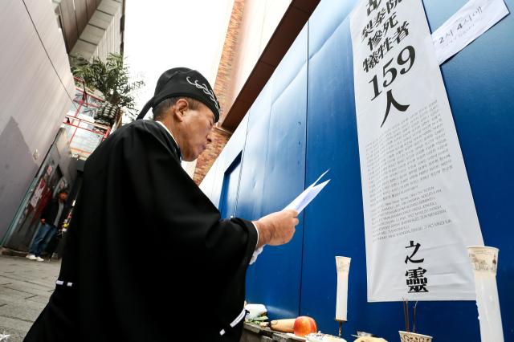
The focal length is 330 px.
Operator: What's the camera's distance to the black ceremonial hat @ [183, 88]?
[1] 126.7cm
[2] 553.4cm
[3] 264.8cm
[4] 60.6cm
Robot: 1
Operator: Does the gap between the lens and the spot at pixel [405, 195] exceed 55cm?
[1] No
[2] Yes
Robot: 2
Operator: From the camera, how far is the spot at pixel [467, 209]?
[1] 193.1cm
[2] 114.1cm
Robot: 2
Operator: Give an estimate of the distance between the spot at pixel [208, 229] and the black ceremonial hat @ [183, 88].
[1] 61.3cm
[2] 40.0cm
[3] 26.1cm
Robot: 1
